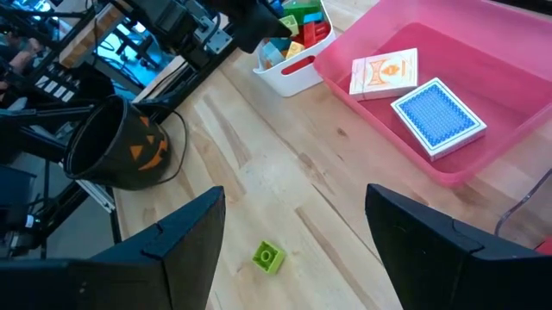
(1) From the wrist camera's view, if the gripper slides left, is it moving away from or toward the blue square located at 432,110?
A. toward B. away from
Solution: B. away from
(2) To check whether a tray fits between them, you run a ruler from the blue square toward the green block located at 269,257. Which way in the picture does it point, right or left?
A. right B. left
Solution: B. left
